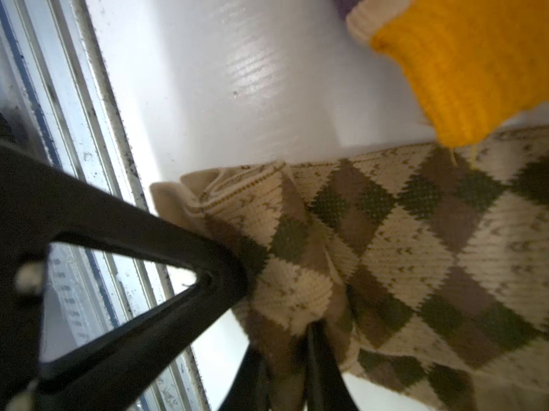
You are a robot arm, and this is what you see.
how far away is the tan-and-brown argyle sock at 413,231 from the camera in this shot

7.8cm

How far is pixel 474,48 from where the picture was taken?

5.3cm

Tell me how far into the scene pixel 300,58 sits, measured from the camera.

8.8cm

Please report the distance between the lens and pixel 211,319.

8.0cm

